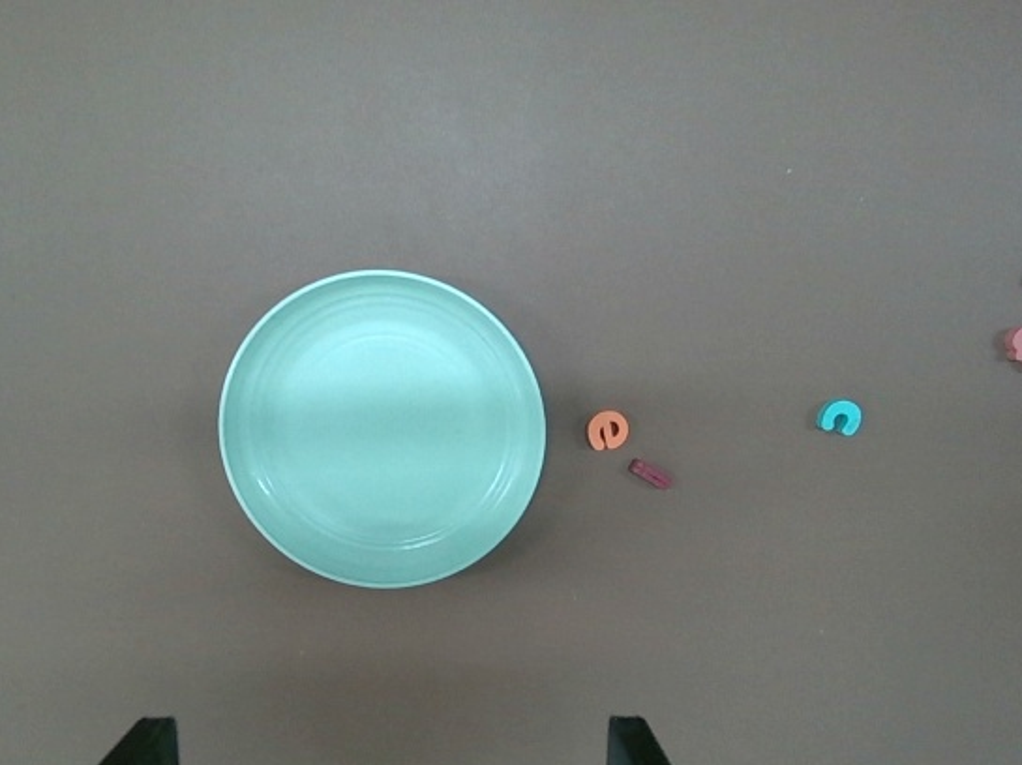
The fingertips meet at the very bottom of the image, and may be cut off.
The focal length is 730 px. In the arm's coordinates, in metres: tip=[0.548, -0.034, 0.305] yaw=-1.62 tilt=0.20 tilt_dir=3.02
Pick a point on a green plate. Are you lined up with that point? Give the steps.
Green plate: pixel (381, 428)
Spot straight below the gripper: (430, 419)
Offset right in the picture ≈ -0.031 m
Offset up in the picture ≈ -0.006 m
Picture right, in the arm's axes = (cos(yaw), sin(yaw)) = (cos(-1.62), sin(-1.62)) = (-0.049, -0.999)
Picture up, in the arm's axes = (-sin(yaw), cos(yaw)) = (0.999, -0.049)
Move = offset right × picture right + offset up × picture up = -0.031 × (-0.049, -0.999) + (-0.006) × (0.999, -0.049) = (-0.004, 0.031) m
New position = tip + move = (0.548, -0.034) + (-0.004, 0.031) = (0.544, -0.003) m
Distance to move = √((-0.004)² + 0.031²) = 0.031 m
Lined up (within 0.02 m)? 0.031 ≥ 0.02, so no
